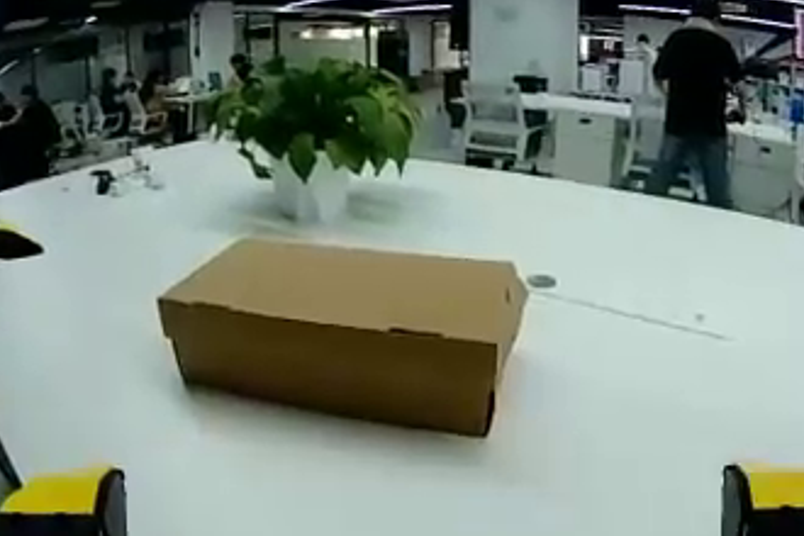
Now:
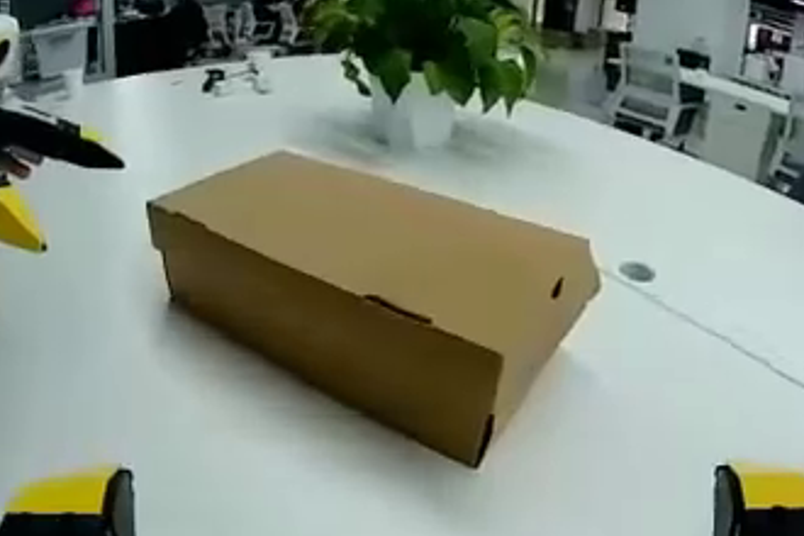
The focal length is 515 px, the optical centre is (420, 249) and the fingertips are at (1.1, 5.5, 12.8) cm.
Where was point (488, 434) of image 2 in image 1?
[492, 407]
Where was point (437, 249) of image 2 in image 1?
[414, 290]
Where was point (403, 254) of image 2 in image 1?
[391, 297]
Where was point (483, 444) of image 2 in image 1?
[489, 415]
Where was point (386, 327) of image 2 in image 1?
[400, 349]
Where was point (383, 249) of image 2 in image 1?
[376, 298]
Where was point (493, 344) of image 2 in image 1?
[487, 339]
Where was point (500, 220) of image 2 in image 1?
[443, 260]
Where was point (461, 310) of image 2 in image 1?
[455, 323]
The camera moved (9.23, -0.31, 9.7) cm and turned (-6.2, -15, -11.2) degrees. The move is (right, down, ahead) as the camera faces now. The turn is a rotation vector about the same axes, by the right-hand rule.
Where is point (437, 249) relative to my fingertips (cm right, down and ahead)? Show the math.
Match in image 1: (414, 290)
Lens distortion: small
With the camera's turn undone = (414, 290) rotated by (6.2, 15, 11.2) degrees = (548, 246)
Parallax in x = 548 - 437 = 111 px
Pixels from centre = 548 - 420 = 128 px
Depth = (focal length * move right - pixels from centre * move ahead) / parallax = (515 * 9.23 - 128 * 9.7) / 111 = (4753.45 - 1241.6) / 111 = 3511.85 / 111 = 31.6 cm
Right of the camera = (x - centre x) * depth / focal length = (437 - 420) * 31.6 / 515 = 1.0 cm
Down from the camera = (y - centre y) * depth / focal length = (249 - 249) * 31.6 / 515 = 0.0 cm
From the fingertips = (right, down, depth) - fingertips = (1.0, 0.0, 31.6) - (1.1, 5.5, 12.8) = (-0.1, -5.5, 18.8) cm
If I closed now, would that point be between the fingertips? no
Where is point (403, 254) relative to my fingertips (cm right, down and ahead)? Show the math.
Match in image 1: (391, 297)
Lens distortion: small
With the camera's turn undone = (391, 297) rotated by (6.2, 15, 11.2) degrees = (523, 248)
Parallax in x = 523 - 403 = 120 px
Pixels from centre = 523 - 420 = 103 px
Depth = (focal length * move right - pixels from centre * move ahead) / parallax = (515 * 9.23 - 103 * 9.7) / 120 = (4753.45 - 999.1) / 120 = 3754.35 / 120 = 31.3 cm
Right of the camera = (x - centre x) * depth / focal length = (403 - 420) * 31.3 / 515 = -1.0 cm
Down from the camera = (y - centre y) * depth / focal length = (254 - 249) * 31.3 / 515 = 0.3 cm
From the fingertips = (right, down, depth) - fingertips = (-1.0, 0.3, 31.3) - (1.1, 5.5, 12.8) = (-2.1, -5.2, 18.5) cm
If I closed now, would that point be between the fingertips? no
